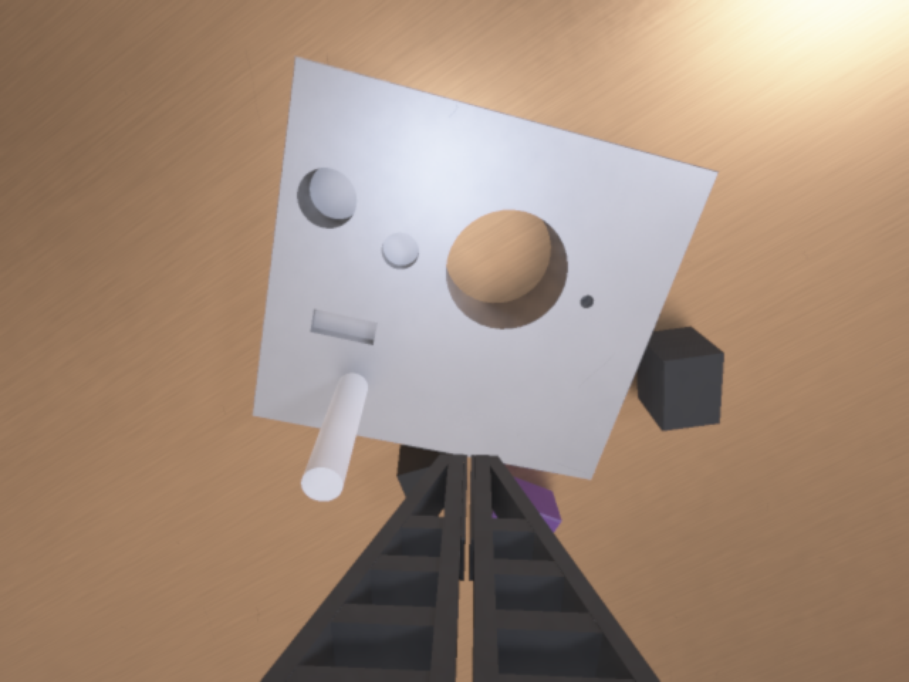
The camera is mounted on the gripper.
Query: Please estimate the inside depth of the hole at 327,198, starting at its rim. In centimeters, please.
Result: 2.2
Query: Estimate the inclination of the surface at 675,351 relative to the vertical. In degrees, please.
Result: 0
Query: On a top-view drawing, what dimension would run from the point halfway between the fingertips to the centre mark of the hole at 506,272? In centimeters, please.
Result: 2.4
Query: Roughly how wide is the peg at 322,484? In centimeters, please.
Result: 1.3
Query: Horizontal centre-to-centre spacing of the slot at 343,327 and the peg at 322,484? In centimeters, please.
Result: 2.7
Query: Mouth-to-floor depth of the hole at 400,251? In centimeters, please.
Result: 0.7
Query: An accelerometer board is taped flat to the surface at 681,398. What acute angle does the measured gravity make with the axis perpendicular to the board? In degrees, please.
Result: 0
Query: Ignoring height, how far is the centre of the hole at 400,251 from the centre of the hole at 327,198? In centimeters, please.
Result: 3.3
